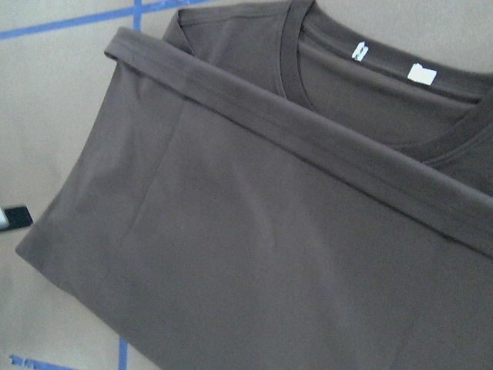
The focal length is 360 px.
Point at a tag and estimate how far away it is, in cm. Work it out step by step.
Position in the image: (420, 75)
Endpoints: (410, 70), (433, 79)
Size in the image = √((433 - 410)² + (79 - 70)²) = 25 px
Real size ≈ 1.9 cm
Depth = focal length · real size / size in the image = 360 · 1.9 / 25 = 27.4 cm
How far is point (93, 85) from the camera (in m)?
0.394
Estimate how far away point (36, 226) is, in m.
0.407
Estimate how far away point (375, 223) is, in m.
0.297
